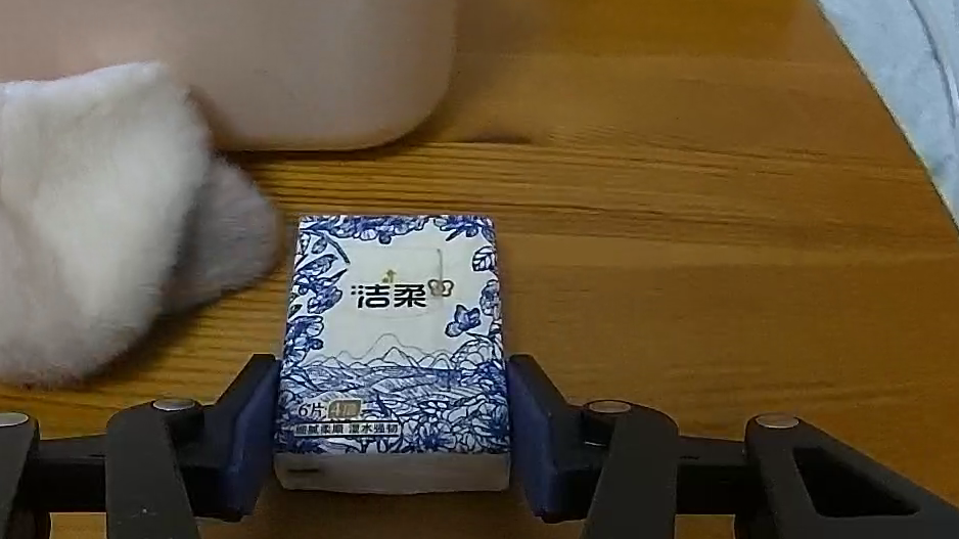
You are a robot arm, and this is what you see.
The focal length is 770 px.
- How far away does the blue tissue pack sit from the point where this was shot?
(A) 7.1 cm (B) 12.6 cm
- (B)
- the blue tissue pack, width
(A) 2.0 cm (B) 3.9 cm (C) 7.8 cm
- (B)
